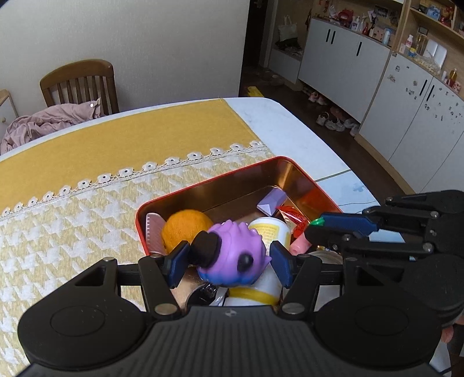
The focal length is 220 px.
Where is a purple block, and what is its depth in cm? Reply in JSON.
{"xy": [271, 201], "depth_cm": 25.6}
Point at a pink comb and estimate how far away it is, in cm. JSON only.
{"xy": [154, 232], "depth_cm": 18.7}
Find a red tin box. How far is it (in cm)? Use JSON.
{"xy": [203, 185], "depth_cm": 21.5}
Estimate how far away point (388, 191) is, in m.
1.41
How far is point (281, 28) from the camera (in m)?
2.15
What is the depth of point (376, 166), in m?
1.58
